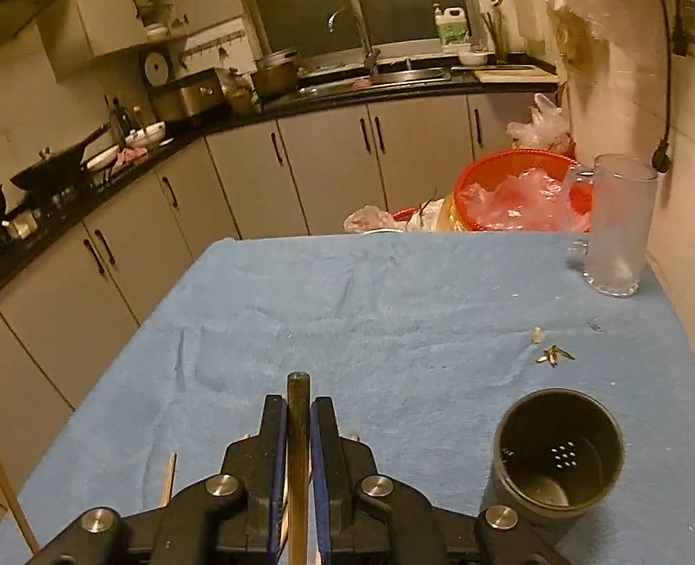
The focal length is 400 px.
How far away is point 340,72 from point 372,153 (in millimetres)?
626

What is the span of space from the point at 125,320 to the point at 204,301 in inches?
33.17

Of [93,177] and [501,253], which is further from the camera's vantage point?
[93,177]

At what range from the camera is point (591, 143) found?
91.6 centimetres

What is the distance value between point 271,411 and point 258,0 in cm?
226.4

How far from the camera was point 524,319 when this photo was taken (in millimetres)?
411

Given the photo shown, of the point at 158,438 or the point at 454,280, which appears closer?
the point at 158,438

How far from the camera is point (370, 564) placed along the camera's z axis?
6.8cm

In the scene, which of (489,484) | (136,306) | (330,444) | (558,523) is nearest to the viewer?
(330,444)

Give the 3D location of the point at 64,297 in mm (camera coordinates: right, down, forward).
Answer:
(-805, 36, 949)

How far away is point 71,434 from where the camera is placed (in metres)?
0.363

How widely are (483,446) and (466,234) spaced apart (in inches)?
13.40

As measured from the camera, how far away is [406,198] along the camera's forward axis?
5.156 ft

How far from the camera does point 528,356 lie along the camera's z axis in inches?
14.49

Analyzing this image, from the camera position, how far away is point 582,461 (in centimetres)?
21.4

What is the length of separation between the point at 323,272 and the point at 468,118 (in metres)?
1.061

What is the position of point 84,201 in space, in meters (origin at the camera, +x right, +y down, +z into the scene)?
(-0.805, -0.265, 1.044)

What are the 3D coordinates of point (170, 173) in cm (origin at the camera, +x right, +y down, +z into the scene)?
(-66.4, -42.7, 139.9)

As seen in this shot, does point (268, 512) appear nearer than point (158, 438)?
Yes

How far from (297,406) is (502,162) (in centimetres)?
89.1

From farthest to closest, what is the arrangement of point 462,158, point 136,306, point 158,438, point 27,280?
point 462,158
point 136,306
point 27,280
point 158,438

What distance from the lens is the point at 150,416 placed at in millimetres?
378

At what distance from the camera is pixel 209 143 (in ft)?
5.267
